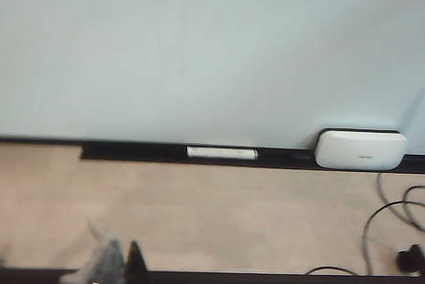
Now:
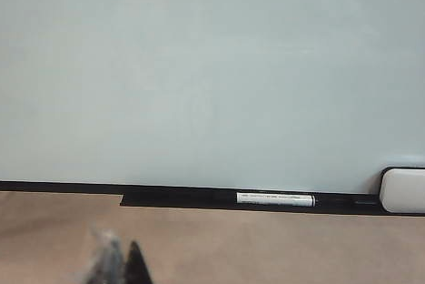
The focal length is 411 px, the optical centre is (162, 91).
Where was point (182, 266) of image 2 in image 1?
[145, 173]
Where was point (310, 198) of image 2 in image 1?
[253, 153]
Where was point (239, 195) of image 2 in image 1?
[189, 149]
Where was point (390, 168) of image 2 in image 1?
[326, 130]
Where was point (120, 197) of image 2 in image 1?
[78, 148]
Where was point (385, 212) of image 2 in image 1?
[317, 167]
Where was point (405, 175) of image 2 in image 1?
[338, 137]
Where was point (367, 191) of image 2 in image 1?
[305, 147]
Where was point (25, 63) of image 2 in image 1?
out of view
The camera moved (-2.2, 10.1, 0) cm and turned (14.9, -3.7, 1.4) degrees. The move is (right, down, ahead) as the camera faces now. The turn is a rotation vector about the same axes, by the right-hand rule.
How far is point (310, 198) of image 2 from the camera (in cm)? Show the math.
In image 1: (253, 153)
Lens distortion: small
Without the rotation = (253, 153) rotated by (-14.9, 3.7, -1.4) degrees = (293, 269)
Parallax in y = 269 − 198 = 71 px
Pixels from centre = 269 − 91 = 178 px
Depth = (focal length × move down − pixels from centre × move ahead) / parallax = (411 × 10.1 − 178 × 0) / 71 = (4151.1 − 0) / 71 = 4151.1 / 71 = 58.5 cm
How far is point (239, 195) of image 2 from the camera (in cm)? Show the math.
In image 1: (189, 149)
Lens distortion: small
Without the rotation = (189, 149) rotated by (-14.9, 3.7, -1.4) degrees = (222, 265)
Parallax in y = 265 − 195 = 70 px
Pixels from centre = 265 − 91 = 174 px
Depth = (focal length × move down − pixels from centre × move ahead) / parallax = (411 × 10.1 − 174 × 0) / 70 = (4151.1 − 0) / 70 = 4151.1 / 70 = 59.3 cm
